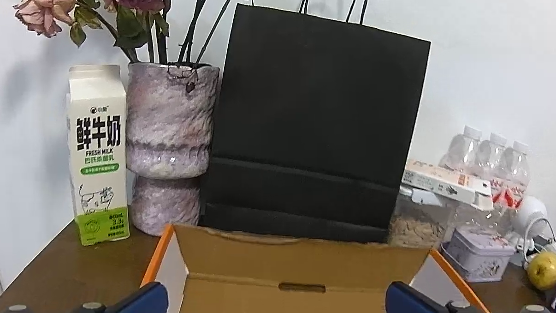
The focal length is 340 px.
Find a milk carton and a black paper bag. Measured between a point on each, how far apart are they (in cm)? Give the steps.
Milk carton: pixel (97, 101), depth ~ 35.8 cm
Black paper bag: pixel (317, 103), depth ~ 41.2 cm
Difference in the image plane ~ 26.4 cm
Depth difference = 41.2 - 35.8 = 5.4 cm
Total distance = sqrt(difference in the image plane**2 + depth difference**2) = sqrt(26.4**2 + 5.4**2) = 26.9 cm
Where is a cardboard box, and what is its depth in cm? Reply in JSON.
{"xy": [292, 297], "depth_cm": 39.3}
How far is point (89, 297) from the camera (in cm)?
32.8
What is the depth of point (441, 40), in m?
0.473
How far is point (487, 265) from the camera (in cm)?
46.8
